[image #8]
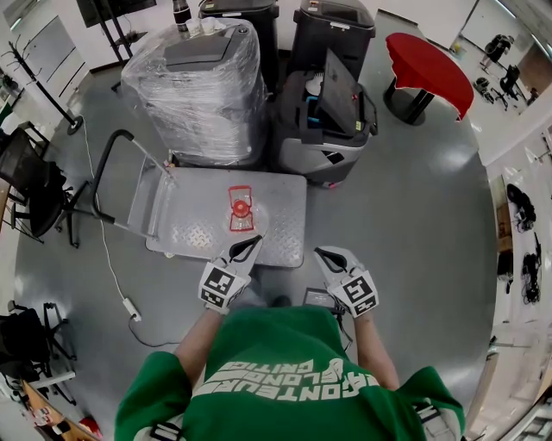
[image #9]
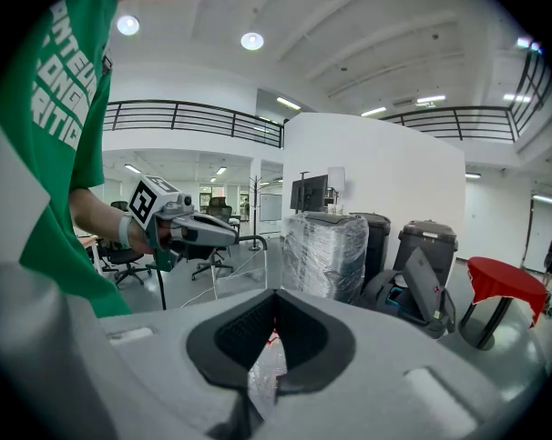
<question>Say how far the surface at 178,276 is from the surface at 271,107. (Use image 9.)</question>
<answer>6.44 metres</answer>
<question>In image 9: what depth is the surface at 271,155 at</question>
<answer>3.66 metres</answer>
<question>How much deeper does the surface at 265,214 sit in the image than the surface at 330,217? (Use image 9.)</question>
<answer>3.05 metres</answer>
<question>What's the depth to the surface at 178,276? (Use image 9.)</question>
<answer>1.79 metres</answer>
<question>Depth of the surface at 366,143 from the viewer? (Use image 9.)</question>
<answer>1.87 metres</answer>
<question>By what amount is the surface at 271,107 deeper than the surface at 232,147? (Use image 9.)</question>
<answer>1.71 metres</answer>
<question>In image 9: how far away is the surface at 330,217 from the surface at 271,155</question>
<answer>3.27 metres</answer>
